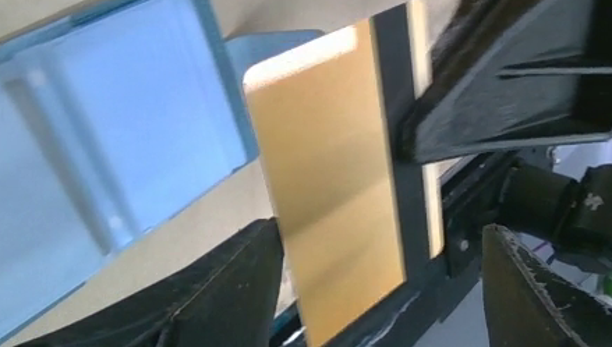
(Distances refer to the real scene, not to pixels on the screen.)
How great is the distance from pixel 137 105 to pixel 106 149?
22mm

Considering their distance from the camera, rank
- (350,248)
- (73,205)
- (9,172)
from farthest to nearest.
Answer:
(73,205), (9,172), (350,248)

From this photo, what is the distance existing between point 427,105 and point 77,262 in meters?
0.18

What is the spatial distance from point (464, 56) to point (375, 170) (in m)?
0.04

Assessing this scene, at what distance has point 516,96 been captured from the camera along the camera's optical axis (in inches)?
6.84

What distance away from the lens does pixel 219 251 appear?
123 millimetres

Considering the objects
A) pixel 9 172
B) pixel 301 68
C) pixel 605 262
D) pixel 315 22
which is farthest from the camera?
pixel 605 262

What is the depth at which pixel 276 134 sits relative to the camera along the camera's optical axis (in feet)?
0.44

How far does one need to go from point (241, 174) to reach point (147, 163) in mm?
62

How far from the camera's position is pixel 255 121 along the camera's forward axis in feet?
0.42

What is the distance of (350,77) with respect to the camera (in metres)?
0.14

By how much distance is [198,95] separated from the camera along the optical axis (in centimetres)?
28.4

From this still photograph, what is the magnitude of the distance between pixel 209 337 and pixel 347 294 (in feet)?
0.24

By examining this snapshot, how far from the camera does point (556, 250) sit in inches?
19.12

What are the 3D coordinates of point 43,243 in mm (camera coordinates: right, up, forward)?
(-100, -27, 256)

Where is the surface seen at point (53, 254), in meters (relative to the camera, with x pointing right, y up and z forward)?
(-0.098, -0.031, 0.260)

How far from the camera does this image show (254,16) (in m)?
0.30

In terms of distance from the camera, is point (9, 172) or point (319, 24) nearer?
point (9, 172)

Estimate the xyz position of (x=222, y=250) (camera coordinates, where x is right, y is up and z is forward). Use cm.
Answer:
(-1.6, -1.5, 12.3)

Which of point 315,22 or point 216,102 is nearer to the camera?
point 216,102

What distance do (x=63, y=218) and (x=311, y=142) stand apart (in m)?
0.15

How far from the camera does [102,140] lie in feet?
0.85

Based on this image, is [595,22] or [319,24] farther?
[319,24]
